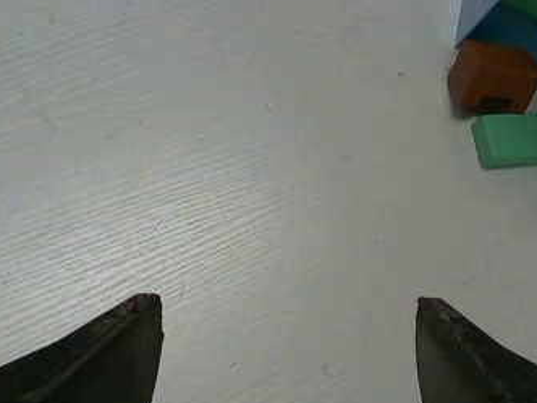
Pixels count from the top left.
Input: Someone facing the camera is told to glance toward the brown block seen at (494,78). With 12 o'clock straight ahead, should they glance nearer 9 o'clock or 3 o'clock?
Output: 9 o'clock
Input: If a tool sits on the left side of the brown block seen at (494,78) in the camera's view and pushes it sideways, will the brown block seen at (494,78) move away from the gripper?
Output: yes
